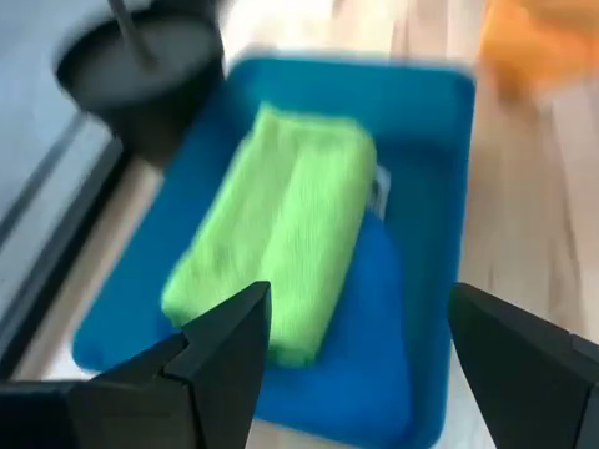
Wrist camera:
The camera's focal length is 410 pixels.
Question: What is the depth value of pixel x=179, y=301?
Answer: 21 centimetres

Question: How far is pixel x=20, y=49 to pixel x=230, y=257?
Answer: 235 centimetres

Question: Measure the straight-line distance from pixel x=179, y=301 to pixel x=555, y=306.
Answer: 23 centimetres

Question: does pixel x=592, y=245 sit closer to the lens than pixel x=479, y=338 does
Reply YES or NO.
Answer: NO

